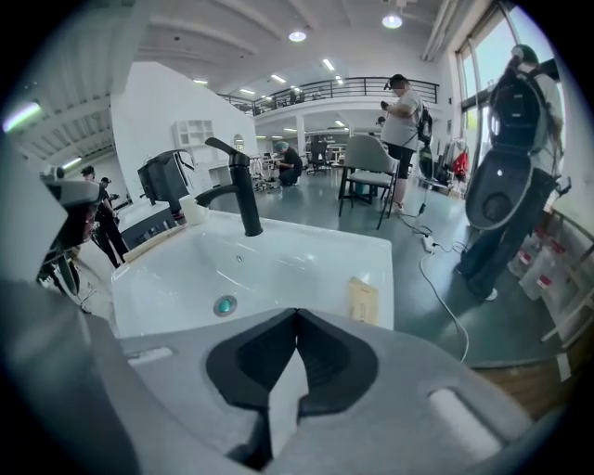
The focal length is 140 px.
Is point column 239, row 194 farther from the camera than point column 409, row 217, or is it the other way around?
I think point column 409, row 217.
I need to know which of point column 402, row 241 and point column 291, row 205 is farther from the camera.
Point column 291, row 205 is farther.
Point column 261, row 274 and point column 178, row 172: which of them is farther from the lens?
Point column 178, row 172, it's more distant.
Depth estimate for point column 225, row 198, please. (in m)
Maybe 2.52 metres.
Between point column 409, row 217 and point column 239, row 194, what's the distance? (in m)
Approximately 1.85 metres.
